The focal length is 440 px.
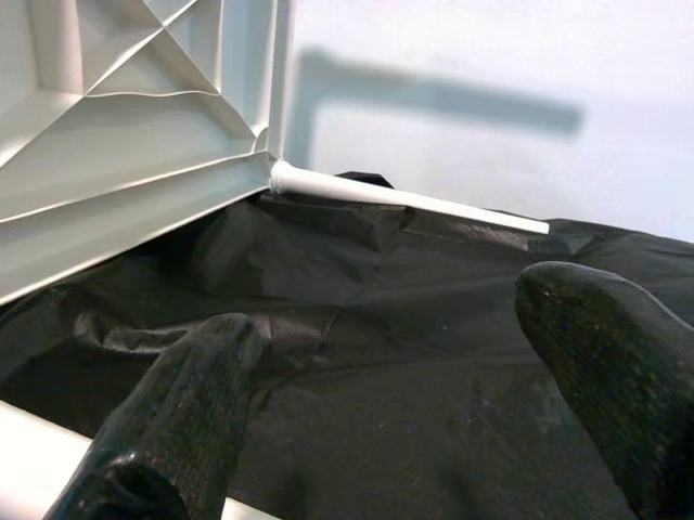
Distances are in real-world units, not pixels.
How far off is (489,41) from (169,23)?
1.485 ft

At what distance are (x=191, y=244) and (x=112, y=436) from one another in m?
0.361

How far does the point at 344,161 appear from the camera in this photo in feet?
2.295

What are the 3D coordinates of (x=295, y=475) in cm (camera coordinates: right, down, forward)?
(-2.4, 10.1, 20.1)

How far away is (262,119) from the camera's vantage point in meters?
0.480

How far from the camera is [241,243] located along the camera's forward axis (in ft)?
1.441

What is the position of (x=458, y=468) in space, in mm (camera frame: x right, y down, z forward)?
(57, 110, 225)

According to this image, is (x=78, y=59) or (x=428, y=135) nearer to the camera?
(x=78, y=59)

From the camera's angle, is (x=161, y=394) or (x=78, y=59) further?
(x=78, y=59)

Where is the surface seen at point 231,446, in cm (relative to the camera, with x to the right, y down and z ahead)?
(-2.1, 3.5, 8.0)

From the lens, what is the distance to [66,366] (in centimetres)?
23.5

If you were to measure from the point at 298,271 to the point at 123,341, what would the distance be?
0.595ft

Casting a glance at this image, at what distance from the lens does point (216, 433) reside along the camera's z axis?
0.239ft

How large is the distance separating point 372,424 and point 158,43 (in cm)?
28.3

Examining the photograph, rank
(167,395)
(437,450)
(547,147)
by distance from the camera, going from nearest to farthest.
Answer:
(167,395), (437,450), (547,147)

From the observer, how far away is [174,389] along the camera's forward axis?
0.068m

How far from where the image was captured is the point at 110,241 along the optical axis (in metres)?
0.322

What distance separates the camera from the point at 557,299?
0.084 metres

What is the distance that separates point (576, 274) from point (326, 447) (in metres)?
0.173

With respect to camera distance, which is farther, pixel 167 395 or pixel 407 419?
pixel 407 419

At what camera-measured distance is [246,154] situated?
47.1cm

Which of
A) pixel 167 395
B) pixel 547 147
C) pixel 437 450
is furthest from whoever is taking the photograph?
pixel 547 147

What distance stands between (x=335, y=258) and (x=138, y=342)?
0.215 meters
